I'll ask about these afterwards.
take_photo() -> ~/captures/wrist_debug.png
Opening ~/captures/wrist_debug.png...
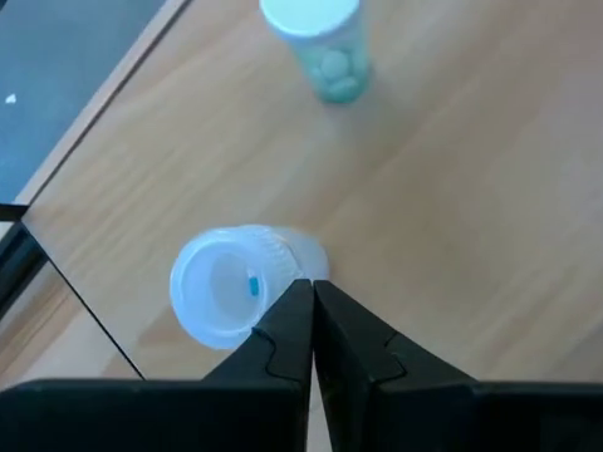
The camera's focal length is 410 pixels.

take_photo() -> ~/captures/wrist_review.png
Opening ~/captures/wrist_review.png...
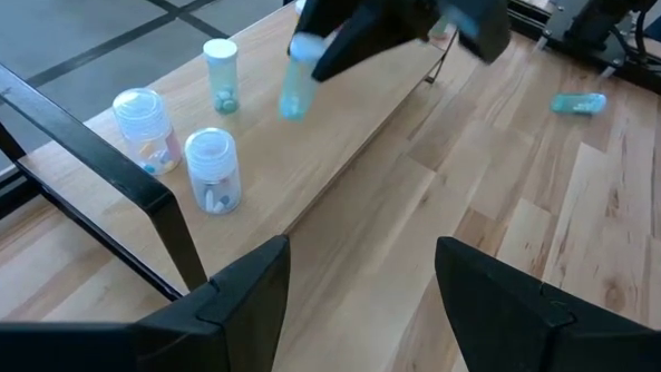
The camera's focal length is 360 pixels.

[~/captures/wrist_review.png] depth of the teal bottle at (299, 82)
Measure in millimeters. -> 252
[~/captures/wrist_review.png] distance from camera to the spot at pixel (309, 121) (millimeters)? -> 333
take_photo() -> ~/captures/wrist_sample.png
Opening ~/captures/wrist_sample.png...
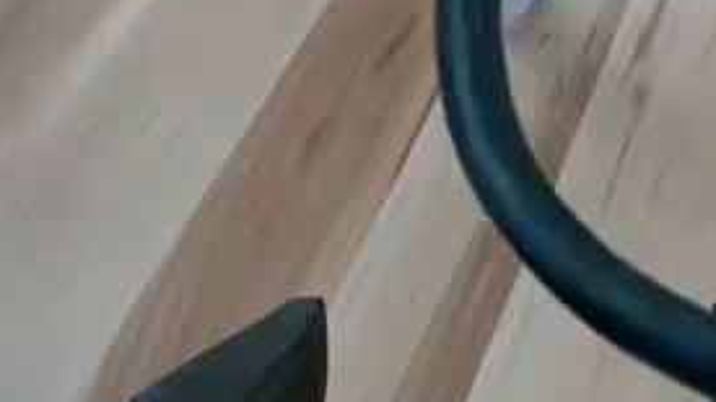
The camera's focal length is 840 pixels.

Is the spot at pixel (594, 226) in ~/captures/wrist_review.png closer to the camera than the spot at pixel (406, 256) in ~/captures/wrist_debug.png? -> No
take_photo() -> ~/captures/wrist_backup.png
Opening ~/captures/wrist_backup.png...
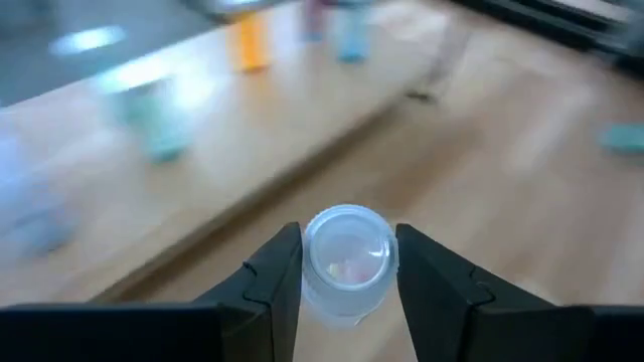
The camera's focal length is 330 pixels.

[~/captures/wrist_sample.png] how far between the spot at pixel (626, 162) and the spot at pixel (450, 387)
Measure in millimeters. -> 95
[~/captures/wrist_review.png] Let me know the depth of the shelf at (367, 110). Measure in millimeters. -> 354
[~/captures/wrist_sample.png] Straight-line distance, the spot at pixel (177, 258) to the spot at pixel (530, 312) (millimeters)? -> 97
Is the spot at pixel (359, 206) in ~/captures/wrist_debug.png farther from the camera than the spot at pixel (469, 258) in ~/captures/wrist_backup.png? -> No
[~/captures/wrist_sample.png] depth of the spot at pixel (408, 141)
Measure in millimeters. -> 248
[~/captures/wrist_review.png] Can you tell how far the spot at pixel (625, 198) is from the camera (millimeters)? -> 399
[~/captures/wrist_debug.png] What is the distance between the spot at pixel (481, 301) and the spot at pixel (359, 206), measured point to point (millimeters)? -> 52
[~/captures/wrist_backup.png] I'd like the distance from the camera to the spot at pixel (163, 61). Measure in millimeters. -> 292
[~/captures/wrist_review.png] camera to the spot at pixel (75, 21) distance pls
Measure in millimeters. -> 1820
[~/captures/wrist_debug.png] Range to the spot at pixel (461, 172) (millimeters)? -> 143
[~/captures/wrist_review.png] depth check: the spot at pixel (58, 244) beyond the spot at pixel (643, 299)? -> No
